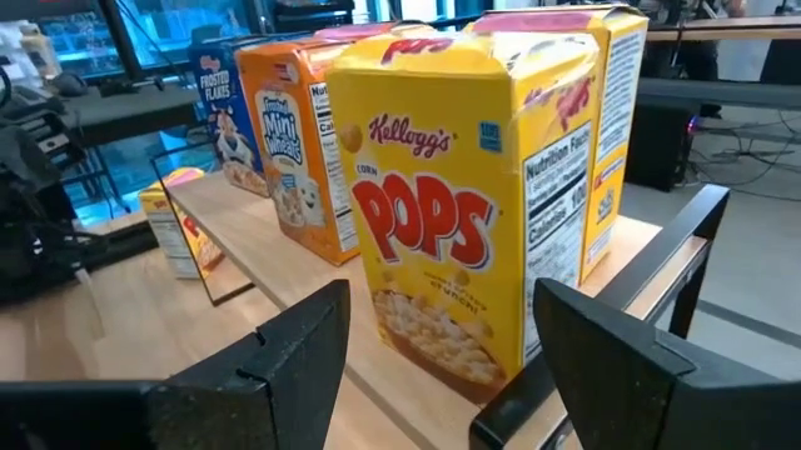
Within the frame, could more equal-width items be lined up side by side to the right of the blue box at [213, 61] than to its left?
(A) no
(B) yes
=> (B)
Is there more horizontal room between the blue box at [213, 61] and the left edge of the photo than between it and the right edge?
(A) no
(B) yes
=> (A)
